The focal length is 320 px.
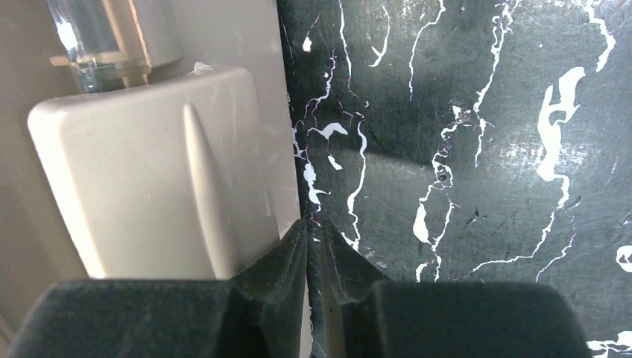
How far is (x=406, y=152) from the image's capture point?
0.581 feet

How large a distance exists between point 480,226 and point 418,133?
0.06 metres

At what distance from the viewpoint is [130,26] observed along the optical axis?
0.08 meters

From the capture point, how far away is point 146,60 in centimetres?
8.0

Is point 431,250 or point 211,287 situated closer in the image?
point 211,287

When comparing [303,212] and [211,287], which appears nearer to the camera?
[211,287]

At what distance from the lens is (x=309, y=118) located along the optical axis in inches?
7.47

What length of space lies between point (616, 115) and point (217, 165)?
0.537ft

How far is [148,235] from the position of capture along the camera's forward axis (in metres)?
0.08

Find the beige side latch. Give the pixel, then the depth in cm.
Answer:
(156, 171), 7.7 cm

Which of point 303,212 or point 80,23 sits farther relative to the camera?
point 303,212

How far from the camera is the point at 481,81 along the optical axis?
149 millimetres

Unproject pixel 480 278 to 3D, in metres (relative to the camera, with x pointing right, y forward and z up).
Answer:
(0.099, 0.195, -0.058)

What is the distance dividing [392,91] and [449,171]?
53mm

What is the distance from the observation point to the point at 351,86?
6.79 inches

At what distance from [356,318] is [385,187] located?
16.1 centimetres

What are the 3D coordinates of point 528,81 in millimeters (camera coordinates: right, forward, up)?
(94, 142, 45)

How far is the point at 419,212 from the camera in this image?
19.0 cm
